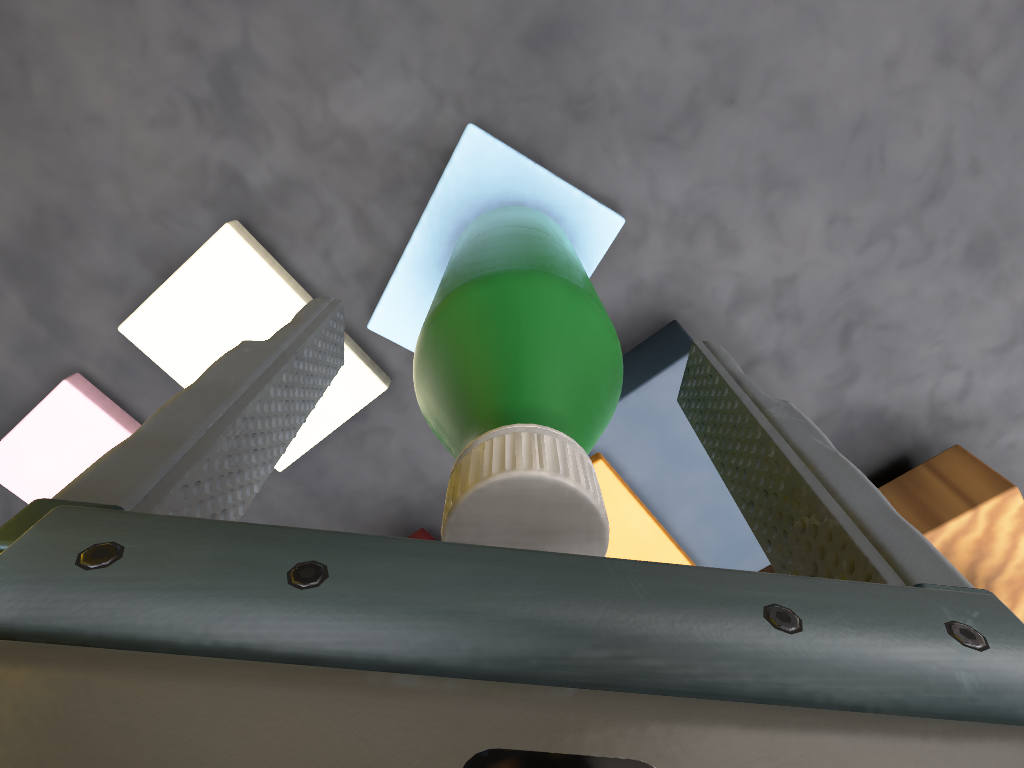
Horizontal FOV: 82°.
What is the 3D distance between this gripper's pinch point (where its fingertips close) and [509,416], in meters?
0.073

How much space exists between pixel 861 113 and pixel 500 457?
0.320 metres

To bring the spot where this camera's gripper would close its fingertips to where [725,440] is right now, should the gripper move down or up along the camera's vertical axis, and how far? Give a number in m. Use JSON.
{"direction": "down", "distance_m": 0.028}

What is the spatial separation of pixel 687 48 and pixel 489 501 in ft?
0.951

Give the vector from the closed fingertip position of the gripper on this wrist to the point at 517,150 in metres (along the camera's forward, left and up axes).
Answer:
(0.115, -0.001, 0.117)

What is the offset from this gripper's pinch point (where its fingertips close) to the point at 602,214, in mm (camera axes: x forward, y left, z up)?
(116, -48, 82)

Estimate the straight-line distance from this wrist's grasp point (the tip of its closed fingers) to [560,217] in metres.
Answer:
0.144

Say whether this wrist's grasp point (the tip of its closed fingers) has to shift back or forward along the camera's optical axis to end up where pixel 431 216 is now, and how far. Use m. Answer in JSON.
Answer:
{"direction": "forward", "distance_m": 0.116}

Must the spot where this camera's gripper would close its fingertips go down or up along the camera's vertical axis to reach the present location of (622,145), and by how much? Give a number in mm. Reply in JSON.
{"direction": "up", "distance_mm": 120}

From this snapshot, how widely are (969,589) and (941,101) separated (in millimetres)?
325

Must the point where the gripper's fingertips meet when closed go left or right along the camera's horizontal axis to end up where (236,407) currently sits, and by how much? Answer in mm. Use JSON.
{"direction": "left", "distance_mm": 61}

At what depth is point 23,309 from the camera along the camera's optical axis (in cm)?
35.8

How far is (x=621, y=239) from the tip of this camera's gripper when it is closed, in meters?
0.166

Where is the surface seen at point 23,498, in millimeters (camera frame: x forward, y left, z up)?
(398, 331, -78)

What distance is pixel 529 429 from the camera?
0.127m

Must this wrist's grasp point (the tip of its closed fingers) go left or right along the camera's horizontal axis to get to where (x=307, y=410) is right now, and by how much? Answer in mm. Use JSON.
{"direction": "left", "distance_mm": 61}

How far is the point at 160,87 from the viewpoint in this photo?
1.015 feet

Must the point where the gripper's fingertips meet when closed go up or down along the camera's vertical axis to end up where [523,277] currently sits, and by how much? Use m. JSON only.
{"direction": "up", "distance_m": 0.021}

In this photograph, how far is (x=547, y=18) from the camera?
29.8cm

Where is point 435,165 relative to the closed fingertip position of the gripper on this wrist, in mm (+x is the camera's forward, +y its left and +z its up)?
(118, 44, 110)
